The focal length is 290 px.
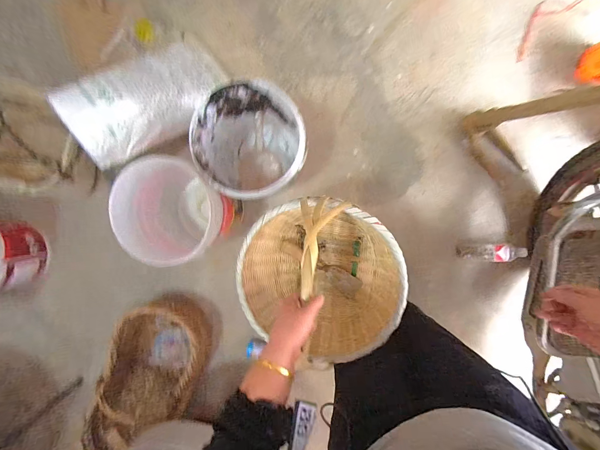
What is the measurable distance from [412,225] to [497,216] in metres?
0.288

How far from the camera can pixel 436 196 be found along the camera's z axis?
1.042 metres

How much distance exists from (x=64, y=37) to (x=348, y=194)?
1292 mm

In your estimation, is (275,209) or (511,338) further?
(511,338)

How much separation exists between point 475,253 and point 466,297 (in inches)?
6.29

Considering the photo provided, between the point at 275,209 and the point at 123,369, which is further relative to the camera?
the point at 123,369

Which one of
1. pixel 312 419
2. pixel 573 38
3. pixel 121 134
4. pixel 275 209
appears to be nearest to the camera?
pixel 312 419

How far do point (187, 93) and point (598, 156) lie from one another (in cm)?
119.0

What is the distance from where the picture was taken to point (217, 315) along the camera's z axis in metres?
1.133

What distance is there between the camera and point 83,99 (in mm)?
747

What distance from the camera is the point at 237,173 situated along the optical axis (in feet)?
3.406

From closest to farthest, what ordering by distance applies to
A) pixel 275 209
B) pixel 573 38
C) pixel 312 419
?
pixel 312 419, pixel 275 209, pixel 573 38

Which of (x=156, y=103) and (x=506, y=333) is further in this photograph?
(x=506, y=333)

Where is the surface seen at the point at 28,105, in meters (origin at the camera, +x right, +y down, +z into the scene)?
(-1.004, -0.441, 1.063)

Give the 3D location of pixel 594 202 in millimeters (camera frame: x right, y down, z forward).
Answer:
(593, -46, 579)

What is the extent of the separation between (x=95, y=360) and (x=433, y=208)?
1.540m

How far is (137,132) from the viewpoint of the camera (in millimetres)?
844

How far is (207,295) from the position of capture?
3.623ft

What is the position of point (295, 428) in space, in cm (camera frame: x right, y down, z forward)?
(-0.5, 25.1, 35.4)

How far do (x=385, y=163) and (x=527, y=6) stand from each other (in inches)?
25.76

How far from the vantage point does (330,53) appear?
1.018 m

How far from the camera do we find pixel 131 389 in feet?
3.634

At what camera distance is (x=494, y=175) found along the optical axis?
997 millimetres
